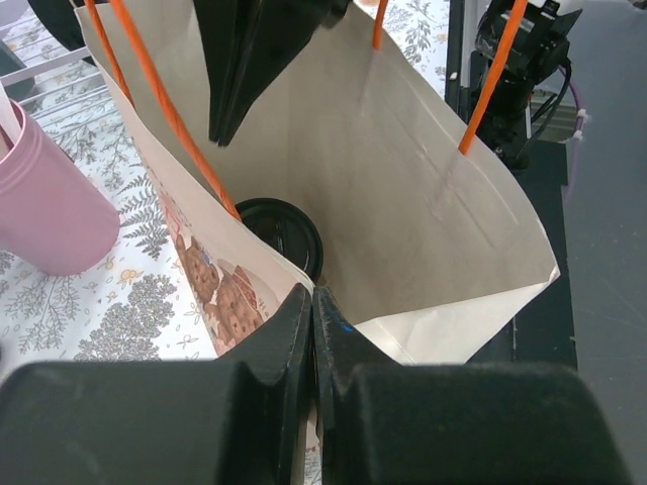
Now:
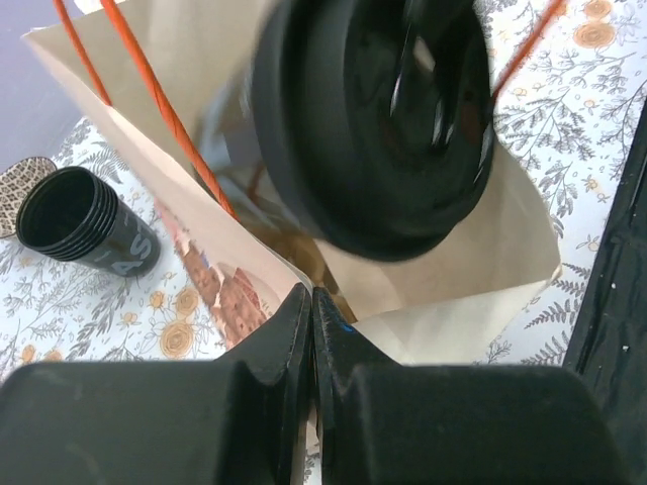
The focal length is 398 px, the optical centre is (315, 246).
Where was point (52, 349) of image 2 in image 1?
out of view
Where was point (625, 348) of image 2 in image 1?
hidden
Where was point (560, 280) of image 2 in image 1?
hidden
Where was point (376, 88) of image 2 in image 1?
moved
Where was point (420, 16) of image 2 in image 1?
moved
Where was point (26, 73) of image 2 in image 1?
out of view
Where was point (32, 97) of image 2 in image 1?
out of view
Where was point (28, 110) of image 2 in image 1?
out of view
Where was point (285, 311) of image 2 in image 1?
on the gripper
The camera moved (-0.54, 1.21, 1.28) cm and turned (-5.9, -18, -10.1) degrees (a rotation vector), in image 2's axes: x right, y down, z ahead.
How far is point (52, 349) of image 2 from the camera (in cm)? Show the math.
Match in image 1: out of view, so can't triangulate
Depth by eye ≈ 45.3 cm
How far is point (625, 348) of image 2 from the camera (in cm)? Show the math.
Match in image 1: hidden, so can't triangulate
Depth by eye ≈ 31.1 cm
